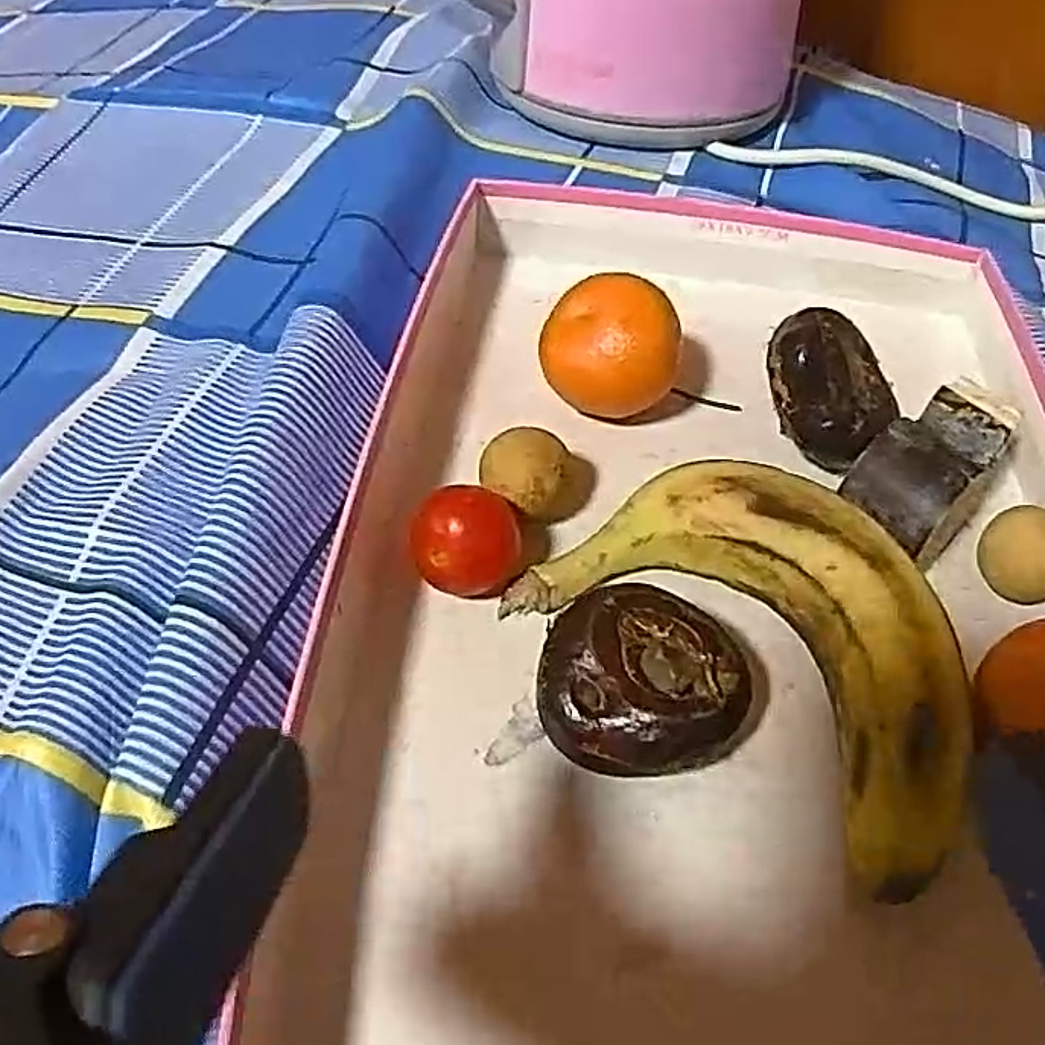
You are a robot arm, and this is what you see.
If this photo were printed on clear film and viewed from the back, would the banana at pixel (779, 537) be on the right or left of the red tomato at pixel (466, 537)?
Left.

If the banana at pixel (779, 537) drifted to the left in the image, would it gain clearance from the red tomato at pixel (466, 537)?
No.

